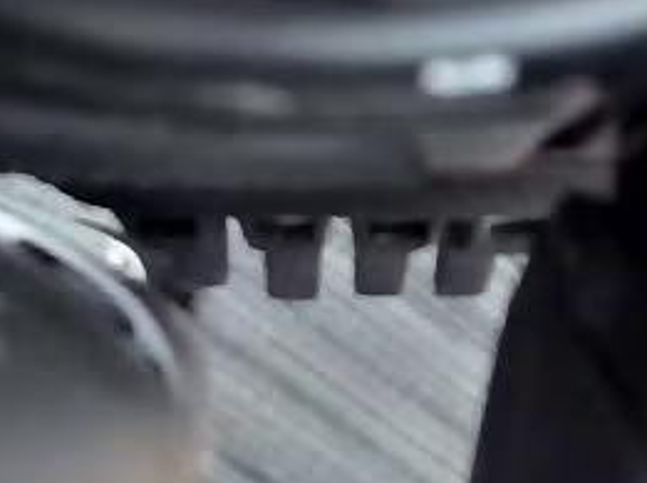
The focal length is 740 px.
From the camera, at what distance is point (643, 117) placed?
0.06 m

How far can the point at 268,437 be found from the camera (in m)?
0.59

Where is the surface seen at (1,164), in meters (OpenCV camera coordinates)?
(-0.028, -0.006, 0.065)

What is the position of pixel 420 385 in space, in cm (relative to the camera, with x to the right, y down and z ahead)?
(8.5, 12.8, 63.0)

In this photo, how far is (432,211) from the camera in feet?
0.25

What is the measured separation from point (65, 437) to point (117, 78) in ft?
0.10

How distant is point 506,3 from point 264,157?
0.90 inches

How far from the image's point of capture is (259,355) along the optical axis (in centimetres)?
58.5

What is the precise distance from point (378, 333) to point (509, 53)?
1.890ft

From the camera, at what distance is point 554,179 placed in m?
0.07

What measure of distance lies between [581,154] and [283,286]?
7.6cm

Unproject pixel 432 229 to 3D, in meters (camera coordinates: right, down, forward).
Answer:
(0.016, -0.001, 0.106)

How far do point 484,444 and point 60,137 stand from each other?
0.04m

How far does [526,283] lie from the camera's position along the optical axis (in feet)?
0.22

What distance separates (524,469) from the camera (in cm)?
5.5

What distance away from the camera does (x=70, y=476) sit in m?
0.06

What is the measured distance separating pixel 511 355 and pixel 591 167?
1.7 centimetres

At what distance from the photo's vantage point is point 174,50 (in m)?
0.05
